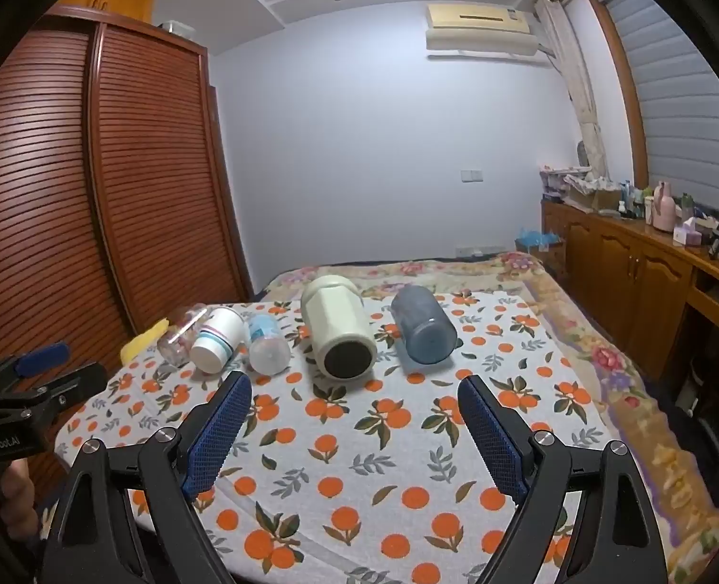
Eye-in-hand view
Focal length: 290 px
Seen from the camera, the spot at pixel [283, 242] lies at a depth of 239.0 cm.
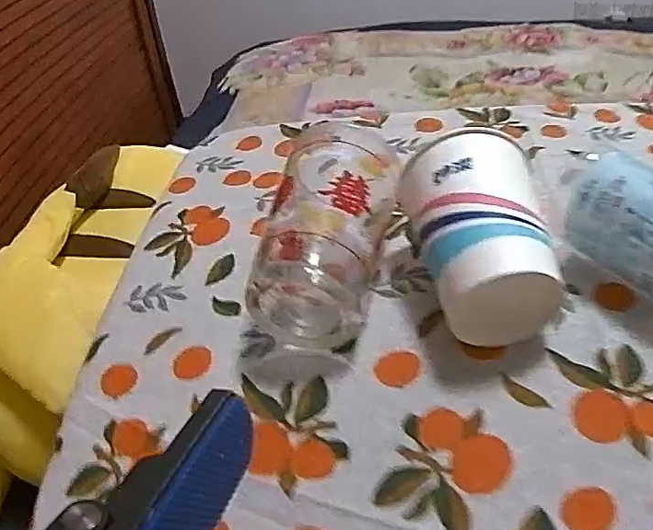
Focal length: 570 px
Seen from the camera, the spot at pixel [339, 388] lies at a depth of 24.2 cm.
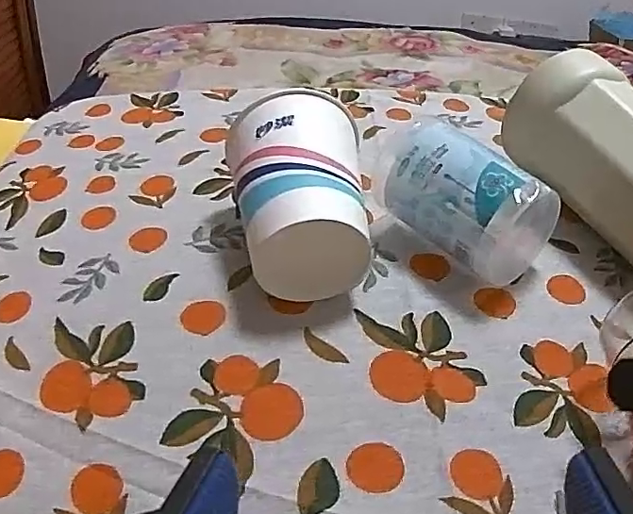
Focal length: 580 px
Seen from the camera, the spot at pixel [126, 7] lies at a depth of 200.0 cm.
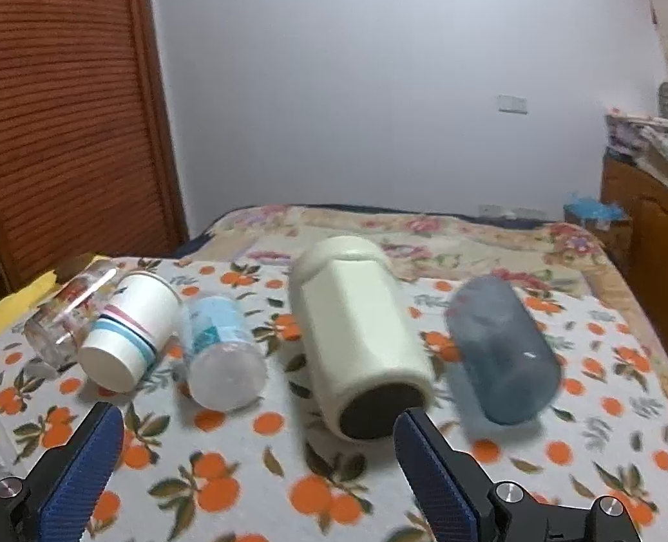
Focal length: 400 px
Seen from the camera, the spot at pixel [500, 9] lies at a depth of 161.4 cm.
